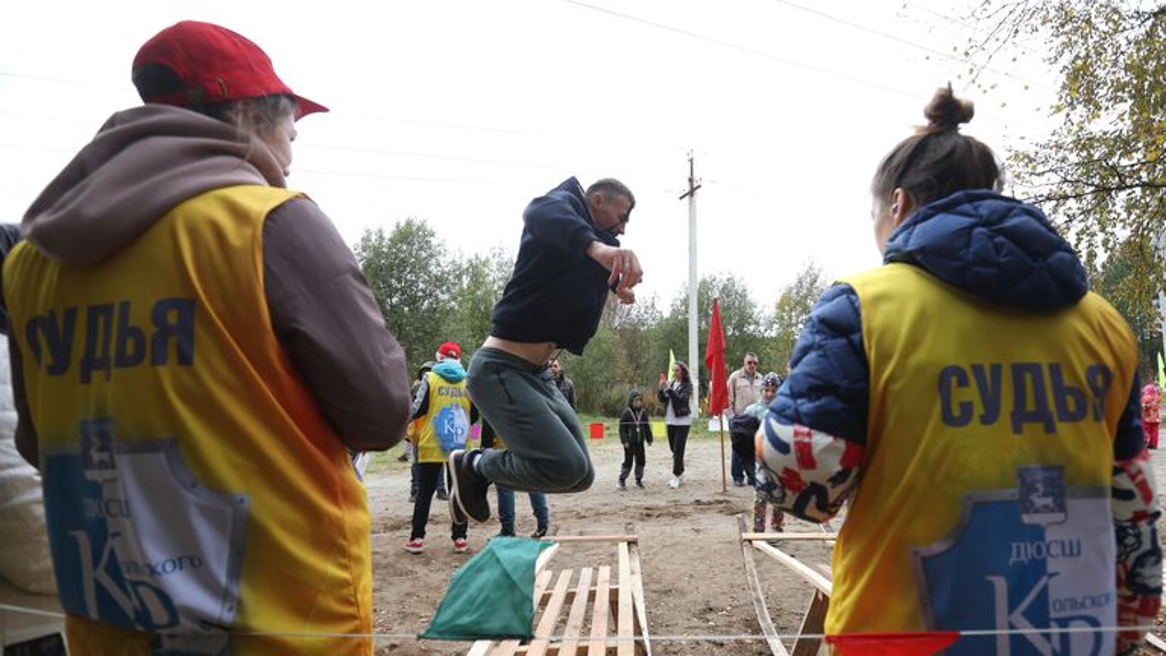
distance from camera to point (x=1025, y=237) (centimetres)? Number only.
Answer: 100.0
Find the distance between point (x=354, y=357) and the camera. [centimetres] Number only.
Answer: 100.6
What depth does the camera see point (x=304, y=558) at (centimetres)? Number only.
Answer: 96.8
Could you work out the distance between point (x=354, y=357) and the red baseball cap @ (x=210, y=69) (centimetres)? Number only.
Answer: 42.1
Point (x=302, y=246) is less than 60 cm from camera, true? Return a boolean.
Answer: false
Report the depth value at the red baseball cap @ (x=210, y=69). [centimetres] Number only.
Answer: 108.0
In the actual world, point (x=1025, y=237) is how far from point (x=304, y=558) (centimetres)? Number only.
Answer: 91.0
